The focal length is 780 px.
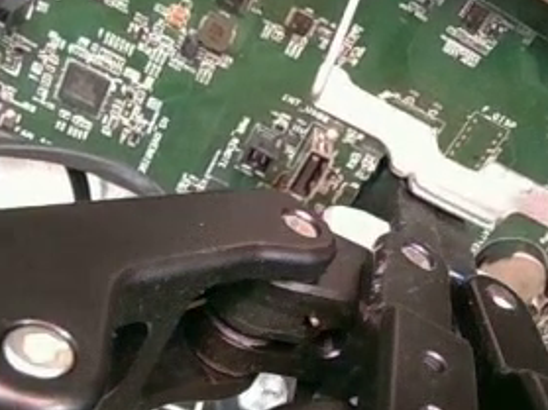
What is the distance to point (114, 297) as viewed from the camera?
0.083 meters

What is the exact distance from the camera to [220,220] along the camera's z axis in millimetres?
106

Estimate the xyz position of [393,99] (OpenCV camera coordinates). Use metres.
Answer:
(0.030, -0.026, 0.192)

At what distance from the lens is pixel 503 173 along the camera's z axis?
190 mm

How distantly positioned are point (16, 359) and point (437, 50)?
0.458 feet

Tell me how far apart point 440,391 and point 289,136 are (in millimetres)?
122

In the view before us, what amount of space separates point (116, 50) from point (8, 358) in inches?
5.38

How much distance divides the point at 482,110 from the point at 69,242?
129mm

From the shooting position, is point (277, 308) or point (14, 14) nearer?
point (277, 308)

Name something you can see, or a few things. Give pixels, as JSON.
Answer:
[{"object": "cpu cover", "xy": [460, 167]}]

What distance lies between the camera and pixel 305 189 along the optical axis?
194 mm

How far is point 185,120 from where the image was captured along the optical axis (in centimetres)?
20.2

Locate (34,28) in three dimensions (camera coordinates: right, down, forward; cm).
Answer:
(-5.7, -4.2, 19.5)

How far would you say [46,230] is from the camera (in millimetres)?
87

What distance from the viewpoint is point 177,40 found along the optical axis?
0.192 m

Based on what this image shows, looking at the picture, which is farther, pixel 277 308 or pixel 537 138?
pixel 537 138

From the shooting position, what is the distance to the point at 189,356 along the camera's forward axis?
10.9 cm

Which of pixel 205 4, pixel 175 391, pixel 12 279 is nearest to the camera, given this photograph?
pixel 12 279
